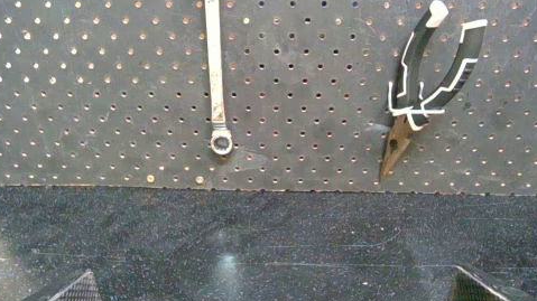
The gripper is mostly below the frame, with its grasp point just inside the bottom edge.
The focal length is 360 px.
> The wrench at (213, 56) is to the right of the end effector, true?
No
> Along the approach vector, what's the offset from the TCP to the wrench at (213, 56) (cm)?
Approx. 24.6 cm
